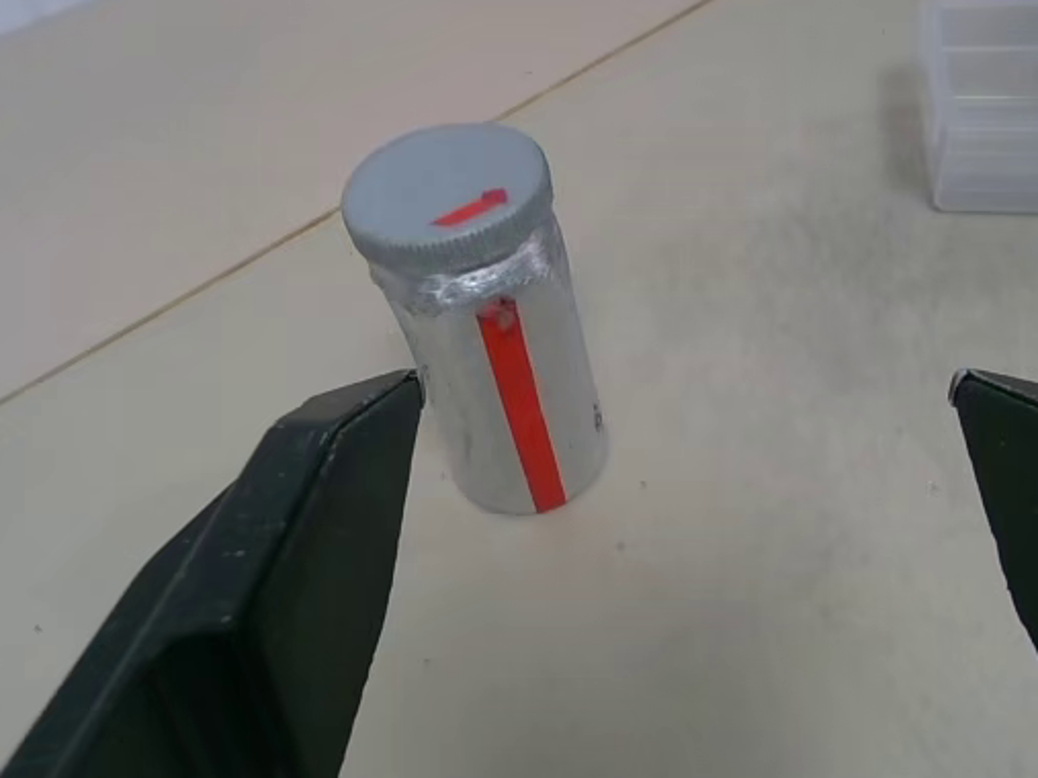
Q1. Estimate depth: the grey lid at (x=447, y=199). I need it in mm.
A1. 185

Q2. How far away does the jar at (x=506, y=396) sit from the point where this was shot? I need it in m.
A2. 0.210

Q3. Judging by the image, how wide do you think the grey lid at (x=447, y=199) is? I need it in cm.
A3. 4.8

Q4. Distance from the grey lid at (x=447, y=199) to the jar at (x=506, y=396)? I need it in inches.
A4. 2.1

